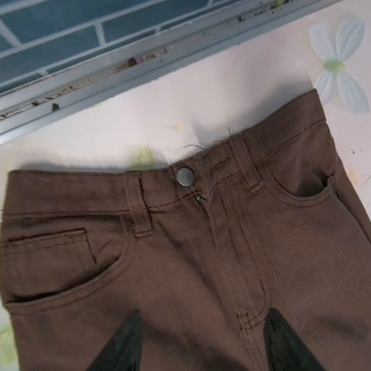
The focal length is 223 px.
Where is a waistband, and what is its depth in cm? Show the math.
Position in the image: (98, 190)
Edge pixels: (3, 212), (303, 132)
Size in pixels = sqrt((303 - 3)**2 + (212 - 132)**2) = 310 px
Actual size ~ 27.7 cm
Depth = focal length * actual size / size in pixels = 223 * 27.7 / 310 = 19.9 cm
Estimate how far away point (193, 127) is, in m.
0.227
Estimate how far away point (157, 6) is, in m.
0.214
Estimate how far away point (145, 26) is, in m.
0.231
